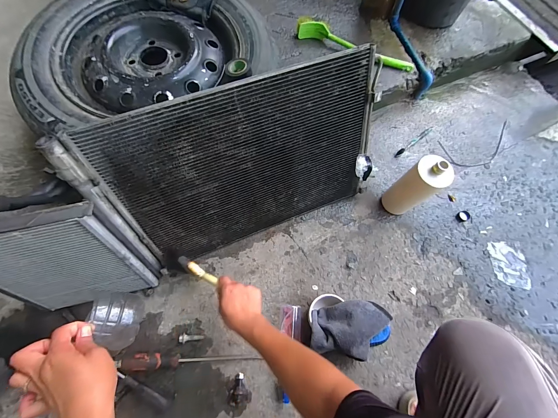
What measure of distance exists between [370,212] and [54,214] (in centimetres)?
69.5

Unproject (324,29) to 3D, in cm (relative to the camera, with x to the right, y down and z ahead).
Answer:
(14.2, -56.2, 81.3)

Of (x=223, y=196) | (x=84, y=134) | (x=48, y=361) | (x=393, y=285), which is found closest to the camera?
(x=48, y=361)

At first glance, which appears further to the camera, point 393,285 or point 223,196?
point 393,285

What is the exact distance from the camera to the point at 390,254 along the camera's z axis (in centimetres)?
69.7

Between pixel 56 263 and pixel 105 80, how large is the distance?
14.72 inches

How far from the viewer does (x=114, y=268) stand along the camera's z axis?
1.706 ft

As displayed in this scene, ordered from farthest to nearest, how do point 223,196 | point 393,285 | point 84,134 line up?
1. point 393,285
2. point 223,196
3. point 84,134

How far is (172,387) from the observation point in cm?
56.1

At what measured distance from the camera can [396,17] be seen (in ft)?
2.85

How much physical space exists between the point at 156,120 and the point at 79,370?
348 mm

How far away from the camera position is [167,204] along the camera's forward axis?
536mm

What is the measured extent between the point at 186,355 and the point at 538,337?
840 millimetres

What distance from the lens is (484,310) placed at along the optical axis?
65.2 cm

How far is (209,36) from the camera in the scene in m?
0.61

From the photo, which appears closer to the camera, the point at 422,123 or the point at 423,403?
the point at 423,403

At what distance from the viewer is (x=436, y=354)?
0.36m

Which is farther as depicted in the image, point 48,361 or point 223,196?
point 223,196

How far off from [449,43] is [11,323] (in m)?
1.46

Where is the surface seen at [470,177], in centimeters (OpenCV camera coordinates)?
(58.9, -9.7, 80.1)

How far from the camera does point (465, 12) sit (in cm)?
92.5

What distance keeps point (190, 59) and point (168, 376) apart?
0.69 m

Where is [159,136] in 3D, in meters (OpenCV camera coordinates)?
(-0.203, -0.123, 0.441)
